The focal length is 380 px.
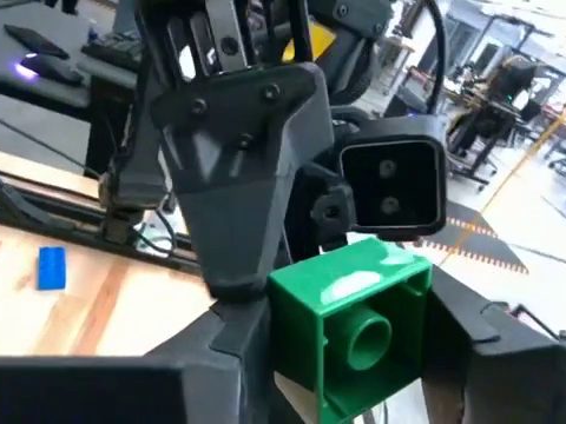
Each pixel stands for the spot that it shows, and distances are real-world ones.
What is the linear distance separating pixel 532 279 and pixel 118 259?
3.694 meters

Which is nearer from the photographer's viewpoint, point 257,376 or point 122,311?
point 257,376

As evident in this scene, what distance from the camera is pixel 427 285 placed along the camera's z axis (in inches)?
3.30

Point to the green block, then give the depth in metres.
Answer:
[350,312], 0.085 metres

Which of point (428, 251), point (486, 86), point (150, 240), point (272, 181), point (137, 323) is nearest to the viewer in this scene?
point (272, 181)

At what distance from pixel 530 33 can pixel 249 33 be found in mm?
5880

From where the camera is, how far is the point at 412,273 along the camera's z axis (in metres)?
0.085

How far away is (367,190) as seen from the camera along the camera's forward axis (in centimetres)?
17.8

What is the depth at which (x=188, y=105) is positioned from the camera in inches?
4.89

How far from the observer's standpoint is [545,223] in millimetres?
4739

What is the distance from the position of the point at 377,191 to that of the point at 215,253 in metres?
0.106

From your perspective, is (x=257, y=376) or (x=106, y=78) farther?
(x=106, y=78)

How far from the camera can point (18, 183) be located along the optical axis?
2.114 feet

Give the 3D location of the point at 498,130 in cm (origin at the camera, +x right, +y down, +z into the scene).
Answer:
(270.2, -102.9, 471.5)

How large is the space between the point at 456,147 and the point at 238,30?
215.82 inches

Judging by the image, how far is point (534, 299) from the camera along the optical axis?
2.998 m

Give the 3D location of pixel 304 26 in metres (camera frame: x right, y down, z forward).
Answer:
(0.007, -0.063, 0.129)

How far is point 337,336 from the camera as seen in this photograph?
8.4 cm
